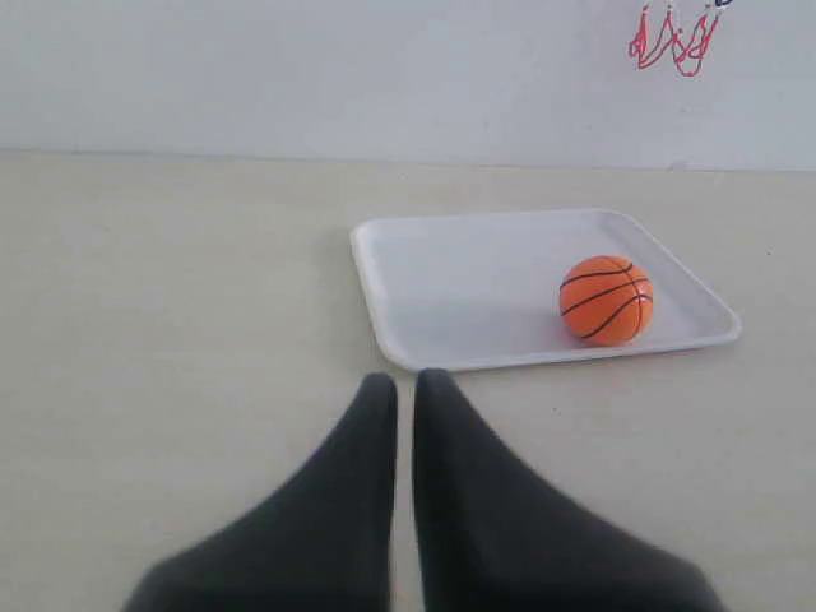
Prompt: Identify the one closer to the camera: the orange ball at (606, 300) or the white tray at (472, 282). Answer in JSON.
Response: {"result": "orange ball"}

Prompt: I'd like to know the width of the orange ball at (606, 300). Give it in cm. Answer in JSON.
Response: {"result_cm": 6}

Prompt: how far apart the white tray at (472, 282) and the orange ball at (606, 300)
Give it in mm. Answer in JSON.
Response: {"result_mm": 113}

